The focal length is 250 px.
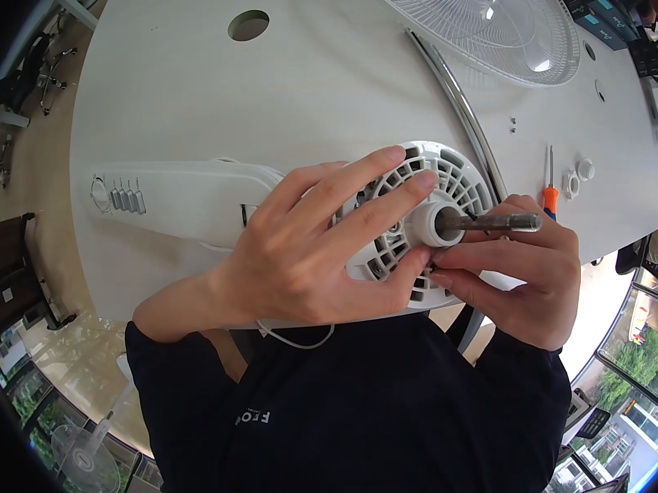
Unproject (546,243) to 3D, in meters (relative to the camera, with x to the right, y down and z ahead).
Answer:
(0.129, 0.001, 0.109)

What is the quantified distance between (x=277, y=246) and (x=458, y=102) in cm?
30.1

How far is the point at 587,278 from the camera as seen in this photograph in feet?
3.283

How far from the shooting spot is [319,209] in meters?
0.132

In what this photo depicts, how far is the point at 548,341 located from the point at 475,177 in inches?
5.44

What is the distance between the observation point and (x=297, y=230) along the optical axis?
136 millimetres

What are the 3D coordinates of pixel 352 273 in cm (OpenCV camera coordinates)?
(1.4, 1.7, 15.5)

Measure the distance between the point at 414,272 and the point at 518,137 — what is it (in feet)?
1.091

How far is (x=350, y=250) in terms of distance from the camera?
135 mm

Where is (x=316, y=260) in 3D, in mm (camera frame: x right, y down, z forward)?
(-6, 7, 132)

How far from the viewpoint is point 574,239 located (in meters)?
0.101

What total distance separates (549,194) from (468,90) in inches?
8.76

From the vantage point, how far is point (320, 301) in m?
0.135

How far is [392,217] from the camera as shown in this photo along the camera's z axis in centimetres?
13.5

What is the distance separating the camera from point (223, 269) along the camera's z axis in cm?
17.6

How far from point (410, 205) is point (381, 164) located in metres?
0.030

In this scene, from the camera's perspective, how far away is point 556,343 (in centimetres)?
12.1
